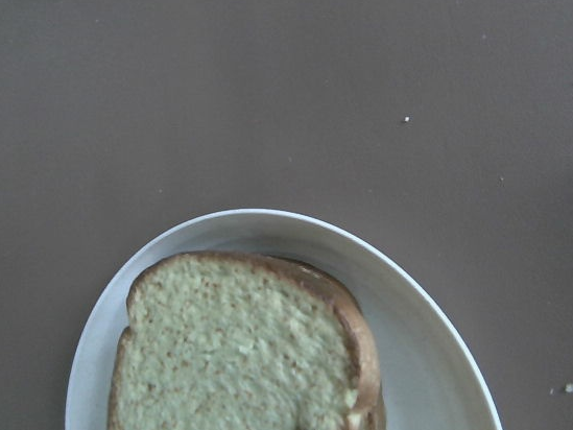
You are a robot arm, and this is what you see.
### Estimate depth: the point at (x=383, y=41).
21.8 centimetres

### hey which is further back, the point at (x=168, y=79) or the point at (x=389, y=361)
The point at (x=168, y=79)

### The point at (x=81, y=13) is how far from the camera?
29.8 centimetres

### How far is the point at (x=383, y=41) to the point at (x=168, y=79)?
12.0 centimetres

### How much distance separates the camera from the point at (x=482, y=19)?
20.1 centimetres

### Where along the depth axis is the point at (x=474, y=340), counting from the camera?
19.6 centimetres

